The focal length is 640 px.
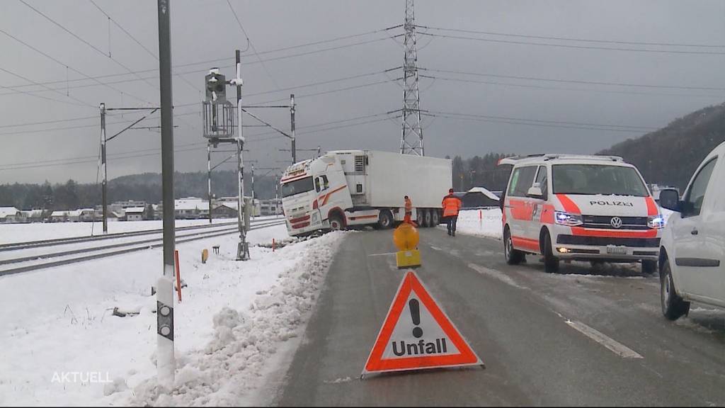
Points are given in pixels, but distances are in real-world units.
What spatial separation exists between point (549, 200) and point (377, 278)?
388cm

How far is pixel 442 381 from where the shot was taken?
557 cm

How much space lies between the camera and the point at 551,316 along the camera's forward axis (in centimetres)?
854

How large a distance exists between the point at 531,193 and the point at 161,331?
9.19 m

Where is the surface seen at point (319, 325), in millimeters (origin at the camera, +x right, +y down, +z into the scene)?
(-563, 1596, 8445)

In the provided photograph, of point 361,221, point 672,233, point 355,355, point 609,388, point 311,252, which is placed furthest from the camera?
point 361,221

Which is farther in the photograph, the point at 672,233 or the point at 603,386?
the point at 672,233

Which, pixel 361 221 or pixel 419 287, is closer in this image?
pixel 419 287

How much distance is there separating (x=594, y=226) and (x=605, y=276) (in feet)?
3.93

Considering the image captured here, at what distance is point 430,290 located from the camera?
11102 mm

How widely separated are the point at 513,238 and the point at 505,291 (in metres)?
4.45

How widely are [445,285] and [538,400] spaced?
6.76 metres

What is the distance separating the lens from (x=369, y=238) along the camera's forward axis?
2866 centimetres

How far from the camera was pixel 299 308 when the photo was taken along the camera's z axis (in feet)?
31.8

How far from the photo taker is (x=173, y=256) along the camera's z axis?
8.84 meters

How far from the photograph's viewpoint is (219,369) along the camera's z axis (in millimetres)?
6051

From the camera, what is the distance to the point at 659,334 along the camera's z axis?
7492 millimetres

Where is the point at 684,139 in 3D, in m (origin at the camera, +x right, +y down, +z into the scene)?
(10.98, -2.21, 21.88)

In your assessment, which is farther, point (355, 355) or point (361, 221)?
point (361, 221)

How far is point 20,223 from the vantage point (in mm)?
79938

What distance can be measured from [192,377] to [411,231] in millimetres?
2400

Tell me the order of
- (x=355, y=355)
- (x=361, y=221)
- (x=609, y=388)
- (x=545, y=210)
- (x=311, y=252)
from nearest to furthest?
(x=609, y=388), (x=355, y=355), (x=545, y=210), (x=311, y=252), (x=361, y=221)

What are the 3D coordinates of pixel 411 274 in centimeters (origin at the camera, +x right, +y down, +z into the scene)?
(46, 66, 599)
